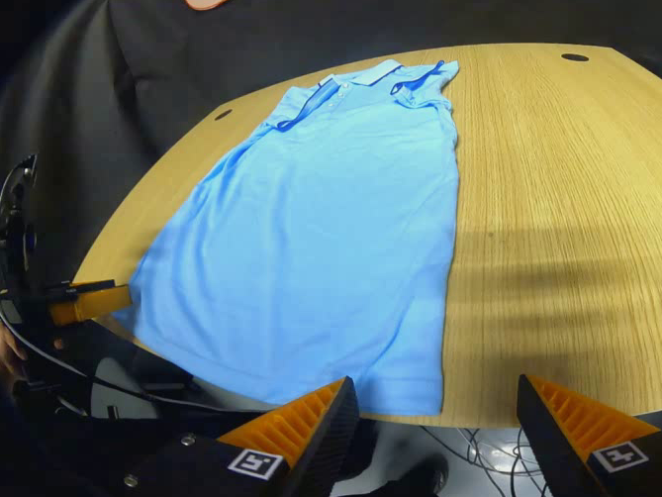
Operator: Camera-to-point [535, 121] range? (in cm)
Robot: about 25.5 cm
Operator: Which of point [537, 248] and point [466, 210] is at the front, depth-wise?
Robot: point [537, 248]
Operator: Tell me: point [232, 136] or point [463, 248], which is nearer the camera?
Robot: point [463, 248]
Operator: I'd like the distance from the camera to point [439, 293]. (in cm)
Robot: about 18.8 cm
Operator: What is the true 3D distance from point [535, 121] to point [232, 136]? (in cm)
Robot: about 50.3 cm
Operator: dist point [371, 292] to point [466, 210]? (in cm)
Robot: about 10.0 cm
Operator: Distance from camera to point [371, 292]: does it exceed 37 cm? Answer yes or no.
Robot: no
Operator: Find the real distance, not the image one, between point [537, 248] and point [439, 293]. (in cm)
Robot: about 7.4 cm
